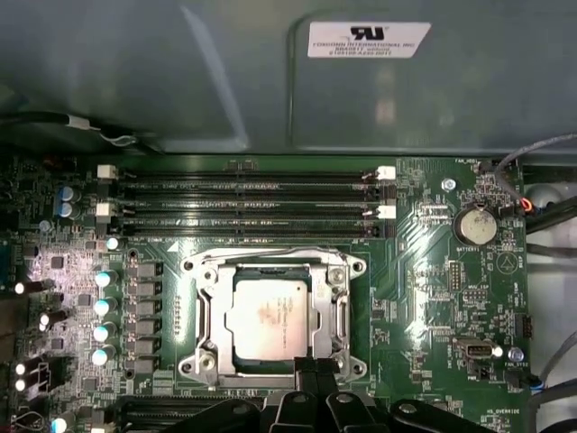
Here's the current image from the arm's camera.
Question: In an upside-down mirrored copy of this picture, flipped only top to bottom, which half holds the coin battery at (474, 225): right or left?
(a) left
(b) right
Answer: b

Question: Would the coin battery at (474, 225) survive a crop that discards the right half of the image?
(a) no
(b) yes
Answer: a

